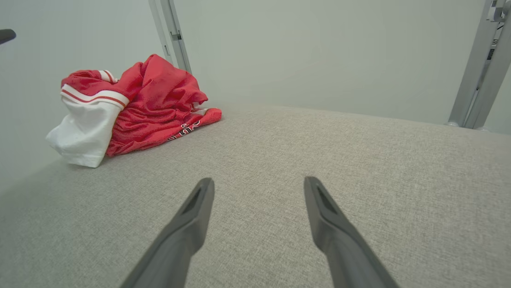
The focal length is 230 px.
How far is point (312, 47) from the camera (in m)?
0.672
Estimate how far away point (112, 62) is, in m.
0.736
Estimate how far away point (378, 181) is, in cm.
21.0
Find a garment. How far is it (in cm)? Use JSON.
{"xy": [136, 111], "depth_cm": 33.3}
